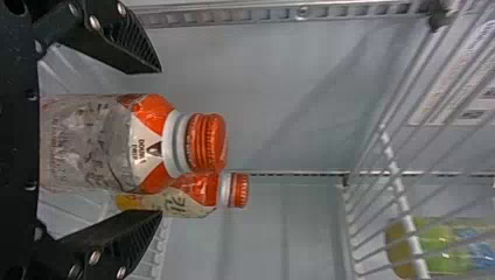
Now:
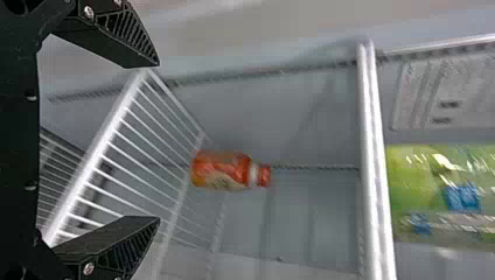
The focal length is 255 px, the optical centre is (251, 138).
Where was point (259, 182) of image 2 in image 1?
[233, 200]
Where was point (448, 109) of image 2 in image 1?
[492, 98]
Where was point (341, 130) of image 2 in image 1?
[344, 124]
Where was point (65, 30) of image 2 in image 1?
on the gripper
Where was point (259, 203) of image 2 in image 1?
[216, 225]
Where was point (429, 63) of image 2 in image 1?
out of view
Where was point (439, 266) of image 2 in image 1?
out of view
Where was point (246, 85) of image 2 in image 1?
[226, 40]
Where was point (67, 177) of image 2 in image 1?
out of view
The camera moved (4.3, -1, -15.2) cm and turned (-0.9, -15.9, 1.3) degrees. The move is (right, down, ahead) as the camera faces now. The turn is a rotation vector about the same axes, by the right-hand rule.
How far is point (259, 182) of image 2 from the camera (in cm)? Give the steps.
Same point in image 1: (233, 200)
Lens distortion: small
Without the rotation = (233, 200) rotated by (0.9, 15.9, -1.3) degrees = (306, 197)
Disparity in x = 306 − 259 = 47 px
Pixels from centre = 306 − 251 = 55 px
Depth = (focal length × move right − pixels from centre × move ahead) ÷ disparity = (255 × 4.3 − 55 × (-15.2)) ÷ 47 = (1096.5 − (-836)) ÷ 47 = 1932.5 ÷ 47 = 41.1 cm
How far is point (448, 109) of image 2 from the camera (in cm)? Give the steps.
Same point in image 1: (492, 98)
Lens distortion: small
Without the rotation = (492, 98) rotated by (0.9, 15.9, -1.3) degrees = (680, 67)
Disparity in x = 680 − 448 = 232 px
Pixels from centre = 680 − 251 = 429 px
Depth = (focal length × move right − pixels from centre × move ahead) ÷ disparity = (255 × 4.3 − 429 × (-15.2)) ÷ 232 = (1096.5 − (-6520.8)) ÷ 232 = 7617.3 ÷ 232 = 32.8 cm
